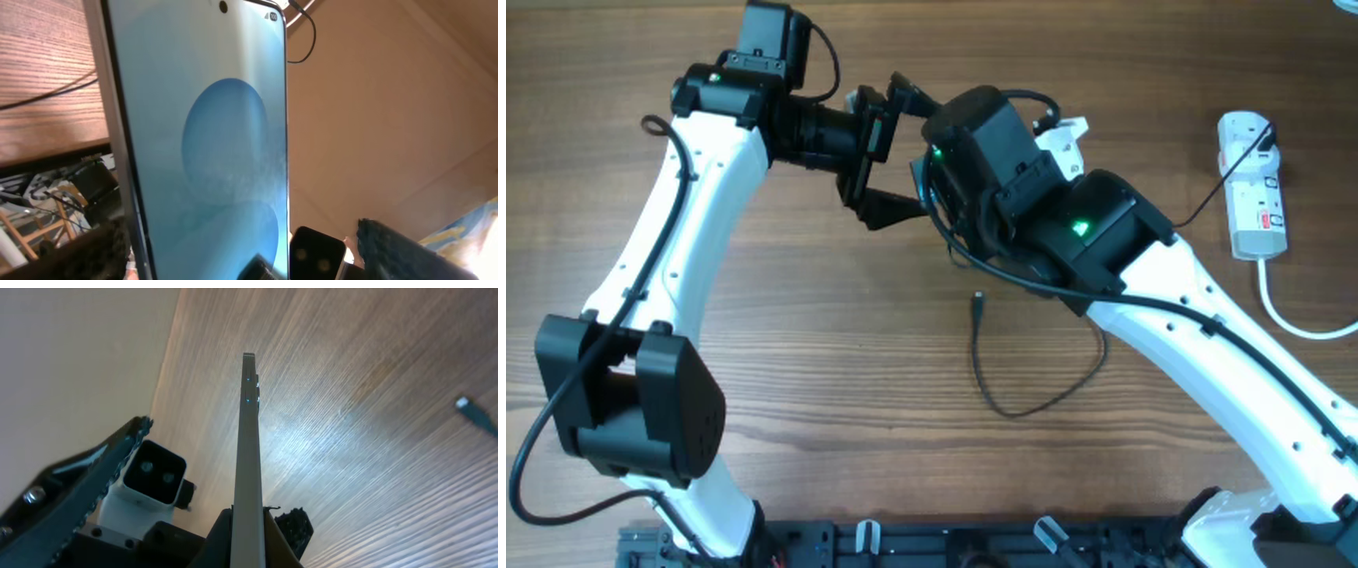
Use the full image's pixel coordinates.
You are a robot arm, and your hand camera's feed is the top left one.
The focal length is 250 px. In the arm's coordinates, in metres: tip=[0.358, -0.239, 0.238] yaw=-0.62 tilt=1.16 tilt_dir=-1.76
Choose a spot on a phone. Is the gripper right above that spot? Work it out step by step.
Phone: at (203, 140)
Where the gripper would land: (246, 230)
Error right in the picture ≈ 0.013 m, after correcting for the viewing angle (in raw pixels, the point is left of the landing spot)
Error up in the picture ≈ 0.025 m
Picture right, in the arm's axes = (cos(yaw), sin(yaw)) = (cos(-0.62), sin(-0.62)) = (0.814, -0.581)
Picture up, in the arm's axes = (-sin(yaw), cos(yaw)) = (0.581, 0.814)
Move = error right × picture right + error up × picture up = 0.013 × (0.814, -0.581) + 0.025 × (0.581, 0.814) = (0.025, 0.013) m
Goal = tip + move = (0.358, -0.239) + (0.025, 0.013) = (0.383, -0.226) m
Distance to move = √(0.025² + 0.013²) = 0.028 m
Lined up (within 0.02 m)? 0.028 ≥ 0.02, so no
